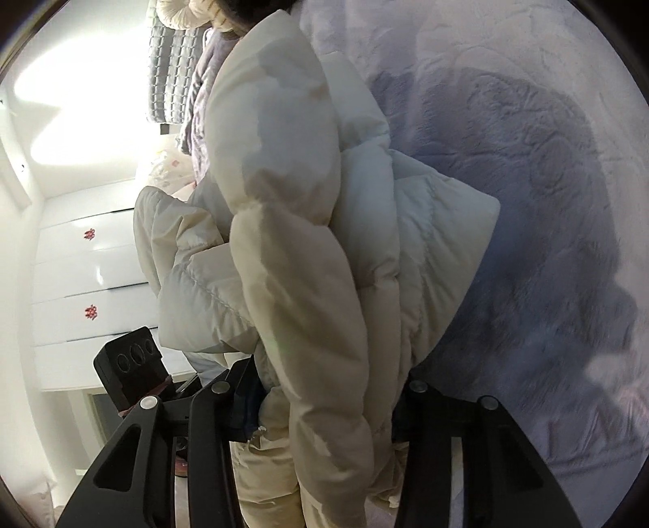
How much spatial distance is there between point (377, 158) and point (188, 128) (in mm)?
1493

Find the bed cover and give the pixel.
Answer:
(527, 203)

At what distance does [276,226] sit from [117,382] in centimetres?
22.9

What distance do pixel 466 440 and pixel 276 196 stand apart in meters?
0.099

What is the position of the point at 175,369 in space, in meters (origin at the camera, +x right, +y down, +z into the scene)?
(-1.089, 0.702, 1.568)

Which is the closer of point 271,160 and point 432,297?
point 271,160

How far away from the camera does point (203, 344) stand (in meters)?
0.096

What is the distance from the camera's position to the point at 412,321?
8.7 cm

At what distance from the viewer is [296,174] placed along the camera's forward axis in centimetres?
6.4

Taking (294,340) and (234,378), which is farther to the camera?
(234,378)

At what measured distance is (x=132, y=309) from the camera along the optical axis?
5.410ft

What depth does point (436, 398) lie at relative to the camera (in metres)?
0.074

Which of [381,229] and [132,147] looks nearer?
[381,229]

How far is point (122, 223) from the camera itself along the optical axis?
1.731 metres

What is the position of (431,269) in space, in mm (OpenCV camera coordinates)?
(43, -3, 88)

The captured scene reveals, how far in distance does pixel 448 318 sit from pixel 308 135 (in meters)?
0.083

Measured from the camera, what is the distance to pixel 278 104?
0.199 ft

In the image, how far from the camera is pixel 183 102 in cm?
114.9
